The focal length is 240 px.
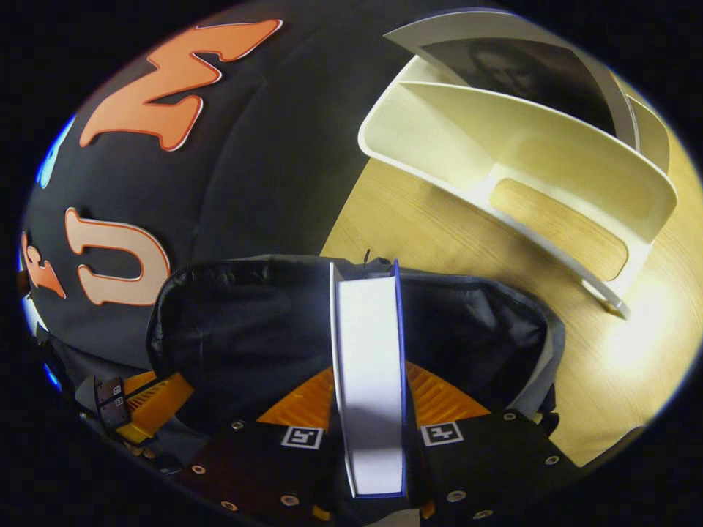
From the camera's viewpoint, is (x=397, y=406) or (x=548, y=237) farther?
(x=548, y=237)

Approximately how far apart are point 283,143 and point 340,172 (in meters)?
0.163

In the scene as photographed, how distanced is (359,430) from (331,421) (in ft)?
0.082

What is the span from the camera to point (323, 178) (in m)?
0.493

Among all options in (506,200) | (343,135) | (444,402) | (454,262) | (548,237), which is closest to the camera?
(444,402)

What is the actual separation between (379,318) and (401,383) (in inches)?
1.54

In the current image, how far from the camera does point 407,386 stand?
101 millimetres

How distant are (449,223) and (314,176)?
0.318 meters

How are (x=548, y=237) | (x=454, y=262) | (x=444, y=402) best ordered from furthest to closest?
(x=454, y=262)
(x=548, y=237)
(x=444, y=402)

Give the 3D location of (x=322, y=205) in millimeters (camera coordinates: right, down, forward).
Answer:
(-71, -159, 548)

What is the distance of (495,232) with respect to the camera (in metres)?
0.249

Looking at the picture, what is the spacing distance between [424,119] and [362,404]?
0.255m

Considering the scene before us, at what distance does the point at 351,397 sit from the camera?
9.8cm

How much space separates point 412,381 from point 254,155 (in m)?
0.456

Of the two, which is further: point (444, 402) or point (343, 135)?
point (343, 135)

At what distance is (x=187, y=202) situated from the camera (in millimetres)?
354

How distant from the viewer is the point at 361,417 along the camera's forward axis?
92mm

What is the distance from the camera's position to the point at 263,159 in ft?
1.267

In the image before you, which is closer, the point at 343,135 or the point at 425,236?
the point at 425,236

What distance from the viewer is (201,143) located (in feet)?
0.963

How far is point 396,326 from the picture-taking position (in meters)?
0.109

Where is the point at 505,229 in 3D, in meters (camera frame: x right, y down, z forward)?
(0.185, -0.048, 0.236)

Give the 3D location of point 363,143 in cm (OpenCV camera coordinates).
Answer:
(0.9, -11.5, 17.3)
